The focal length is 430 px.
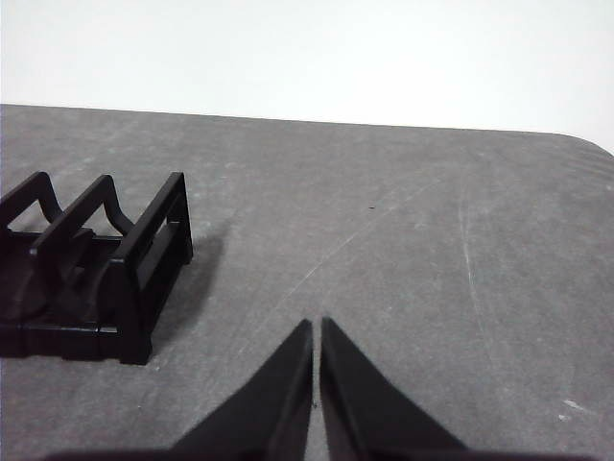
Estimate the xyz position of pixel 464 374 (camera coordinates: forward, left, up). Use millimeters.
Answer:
(279, -96, -93)

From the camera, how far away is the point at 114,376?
264mm

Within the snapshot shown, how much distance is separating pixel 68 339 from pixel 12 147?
0.41 metres

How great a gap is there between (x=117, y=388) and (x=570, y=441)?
0.855 ft

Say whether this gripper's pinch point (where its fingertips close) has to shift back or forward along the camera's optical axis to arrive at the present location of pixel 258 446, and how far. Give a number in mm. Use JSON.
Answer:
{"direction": "back", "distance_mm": 56}

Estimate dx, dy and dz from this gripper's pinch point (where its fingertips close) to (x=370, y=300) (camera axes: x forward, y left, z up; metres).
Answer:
(0.213, -0.043, -0.026)

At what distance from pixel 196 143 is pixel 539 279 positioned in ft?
1.50

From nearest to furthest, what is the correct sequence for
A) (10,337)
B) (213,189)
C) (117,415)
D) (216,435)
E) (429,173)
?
(216,435), (117,415), (10,337), (213,189), (429,173)

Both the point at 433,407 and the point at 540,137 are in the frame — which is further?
the point at 540,137

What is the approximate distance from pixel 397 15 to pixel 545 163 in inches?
11.76

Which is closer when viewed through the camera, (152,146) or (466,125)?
(152,146)

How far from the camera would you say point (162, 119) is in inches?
26.90

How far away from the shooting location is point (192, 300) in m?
0.33

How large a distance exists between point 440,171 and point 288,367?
0.51 meters

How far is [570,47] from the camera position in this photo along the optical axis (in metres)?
0.65

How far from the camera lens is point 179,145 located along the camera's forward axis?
59.3 centimetres

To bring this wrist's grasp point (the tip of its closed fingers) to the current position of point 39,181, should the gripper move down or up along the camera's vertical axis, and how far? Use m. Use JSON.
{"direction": "up", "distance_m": 0.064}

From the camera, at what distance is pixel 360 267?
37.2 centimetres

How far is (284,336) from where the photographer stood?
0.979ft

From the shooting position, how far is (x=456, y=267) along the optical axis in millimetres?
380

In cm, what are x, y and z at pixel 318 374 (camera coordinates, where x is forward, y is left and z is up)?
(27.2, -0.2, -9.1)

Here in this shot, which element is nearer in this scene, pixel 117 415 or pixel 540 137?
pixel 117 415

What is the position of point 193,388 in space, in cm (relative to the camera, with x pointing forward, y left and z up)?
(25.9, 7.2, -9.5)

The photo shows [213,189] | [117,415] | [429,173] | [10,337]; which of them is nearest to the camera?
[117,415]

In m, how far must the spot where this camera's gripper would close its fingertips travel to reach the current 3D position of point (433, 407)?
0.17

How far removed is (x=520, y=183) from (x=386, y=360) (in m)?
0.36

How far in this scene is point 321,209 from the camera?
0.46 m
